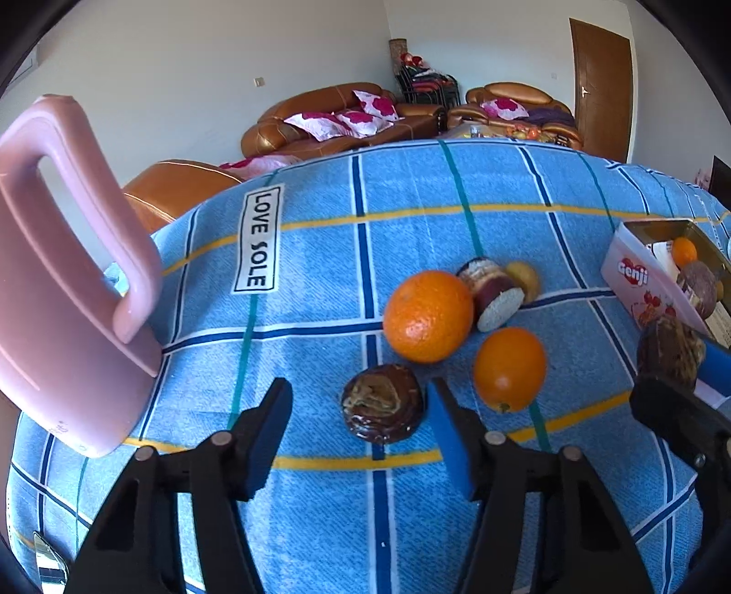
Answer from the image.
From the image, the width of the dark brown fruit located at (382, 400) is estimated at 34 millimeters.
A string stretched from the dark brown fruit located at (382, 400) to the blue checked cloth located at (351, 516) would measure 53 millimeters.
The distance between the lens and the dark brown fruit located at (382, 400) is 110 millimeters.
